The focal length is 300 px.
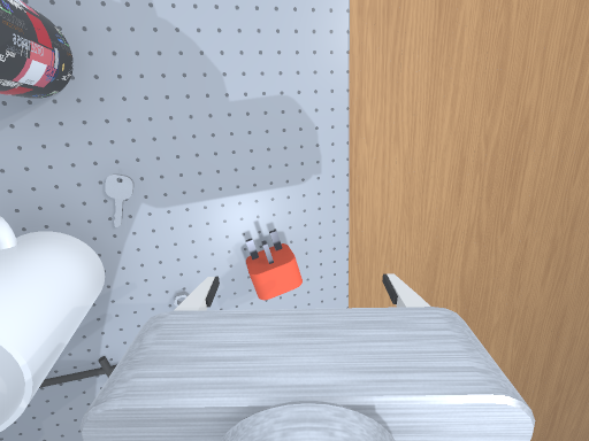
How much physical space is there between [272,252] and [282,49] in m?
0.164

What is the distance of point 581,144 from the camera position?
1244mm

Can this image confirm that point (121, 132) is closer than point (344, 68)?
Yes

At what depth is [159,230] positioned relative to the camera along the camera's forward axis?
247mm

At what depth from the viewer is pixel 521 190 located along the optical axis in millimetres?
1232

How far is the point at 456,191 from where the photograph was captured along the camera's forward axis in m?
1.147

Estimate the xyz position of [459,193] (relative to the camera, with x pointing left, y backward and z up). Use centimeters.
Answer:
(-63.6, -115.4, 10.4)

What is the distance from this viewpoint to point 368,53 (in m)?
0.907

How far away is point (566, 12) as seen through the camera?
1042 mm

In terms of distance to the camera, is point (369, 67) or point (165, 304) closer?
point (165, 304)

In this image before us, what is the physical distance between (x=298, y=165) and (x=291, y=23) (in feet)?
0.354

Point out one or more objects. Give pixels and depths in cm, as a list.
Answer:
- nut (180, 295): 26.2 cm
- plug (274, 269): 24.0 cm
- key (119, 193): 22.8 cm

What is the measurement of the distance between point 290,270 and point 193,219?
92mm

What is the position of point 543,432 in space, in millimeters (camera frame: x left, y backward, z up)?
(-1565, -1882, -1334)

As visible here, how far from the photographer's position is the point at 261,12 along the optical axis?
0.220 m

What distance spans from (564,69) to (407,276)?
96.1cm

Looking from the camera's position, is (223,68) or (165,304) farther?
(165,304)

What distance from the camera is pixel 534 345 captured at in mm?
1578
